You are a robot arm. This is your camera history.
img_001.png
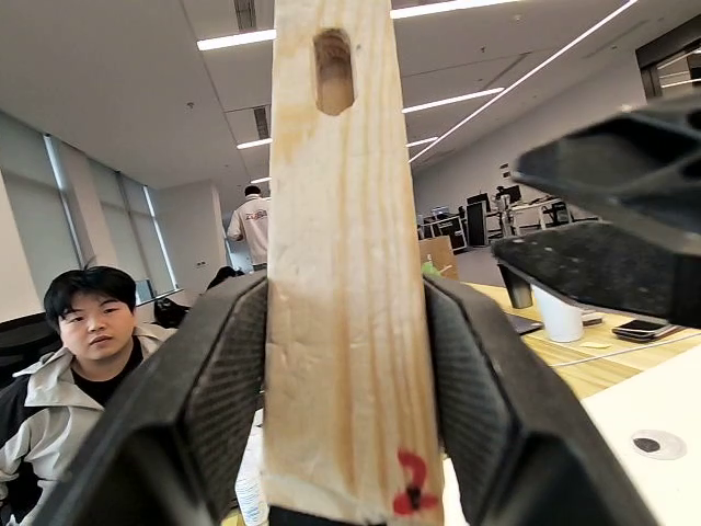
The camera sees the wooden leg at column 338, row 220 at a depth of 8 centimeters.
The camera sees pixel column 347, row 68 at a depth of 9 centimeters.
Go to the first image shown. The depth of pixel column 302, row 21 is 10 centimeters.
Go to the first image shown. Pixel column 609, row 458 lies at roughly 5 centimeters from the camera.
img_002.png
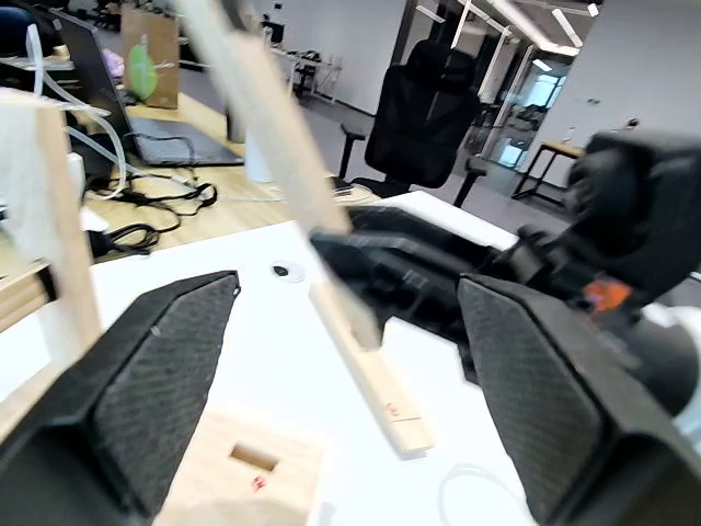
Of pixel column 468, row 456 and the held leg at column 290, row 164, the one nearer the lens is the held leg at column 290, row 164.
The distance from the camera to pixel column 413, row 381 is 39 centimeters.
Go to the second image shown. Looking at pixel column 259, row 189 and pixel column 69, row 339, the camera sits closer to pixel column 69, row 339.
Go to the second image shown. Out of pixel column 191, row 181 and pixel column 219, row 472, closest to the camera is pixel column 219, row 472.
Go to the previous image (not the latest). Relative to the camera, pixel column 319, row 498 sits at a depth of 7 centimeters.
